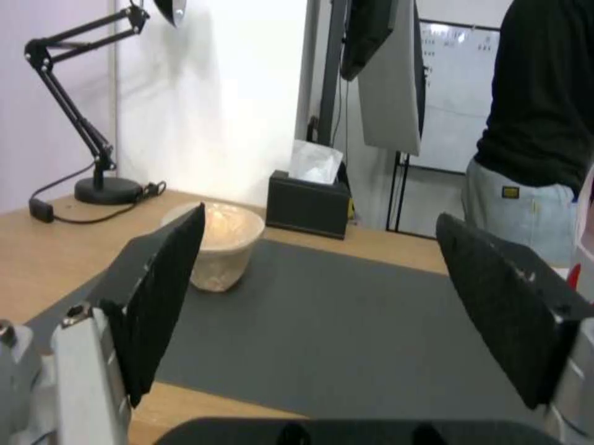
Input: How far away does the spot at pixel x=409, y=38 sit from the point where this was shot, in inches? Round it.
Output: Its depth is about 61 inches.
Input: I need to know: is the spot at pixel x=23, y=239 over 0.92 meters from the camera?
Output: no
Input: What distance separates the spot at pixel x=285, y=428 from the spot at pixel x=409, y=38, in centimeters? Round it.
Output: roughly 177 centimeters
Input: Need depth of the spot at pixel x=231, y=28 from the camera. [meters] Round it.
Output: Somewhere near 0.82 meters.
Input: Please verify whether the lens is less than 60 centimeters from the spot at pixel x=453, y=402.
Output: yes
